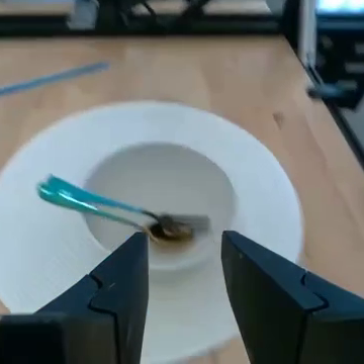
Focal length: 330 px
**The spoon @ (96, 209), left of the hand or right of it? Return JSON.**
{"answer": "left"}

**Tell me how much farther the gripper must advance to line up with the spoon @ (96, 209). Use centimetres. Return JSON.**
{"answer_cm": 18.0}

